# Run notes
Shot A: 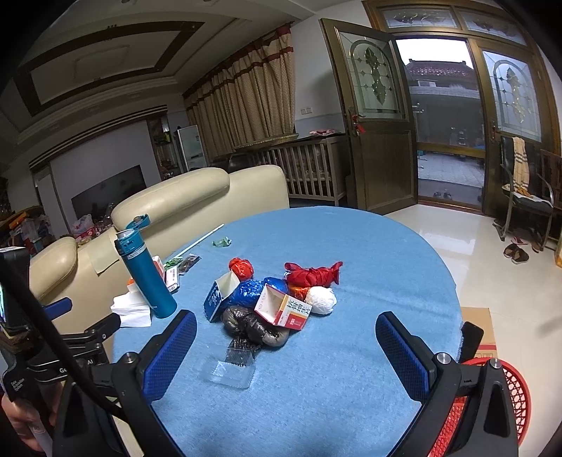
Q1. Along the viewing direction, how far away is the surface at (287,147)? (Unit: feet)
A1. 7 feet.

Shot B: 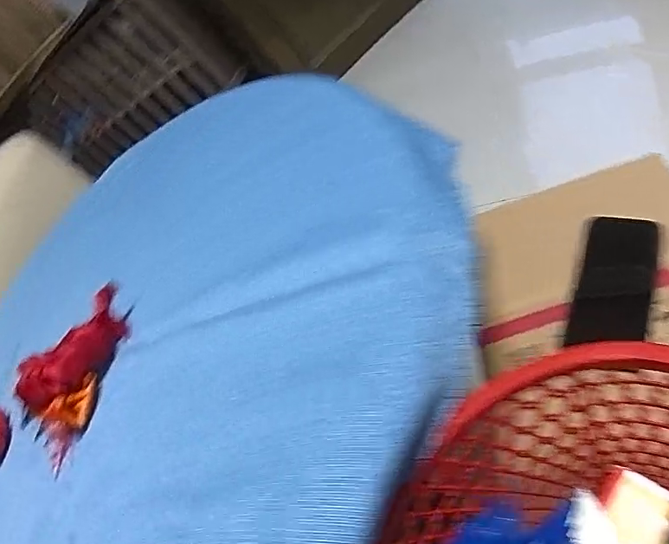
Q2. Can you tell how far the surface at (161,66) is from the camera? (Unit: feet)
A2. 7 feet.

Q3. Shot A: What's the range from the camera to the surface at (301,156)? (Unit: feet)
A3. 7 feet.

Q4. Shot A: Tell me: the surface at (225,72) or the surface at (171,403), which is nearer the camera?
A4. The surface at (171,403).

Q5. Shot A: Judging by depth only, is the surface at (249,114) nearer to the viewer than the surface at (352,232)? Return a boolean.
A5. False

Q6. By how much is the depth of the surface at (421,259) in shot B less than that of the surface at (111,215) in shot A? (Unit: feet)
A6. 1 foot.

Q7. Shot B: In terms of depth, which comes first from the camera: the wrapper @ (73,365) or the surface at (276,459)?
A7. The surface at (276,459).

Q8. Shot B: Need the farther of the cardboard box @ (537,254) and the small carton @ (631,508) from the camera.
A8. The cardboard box.

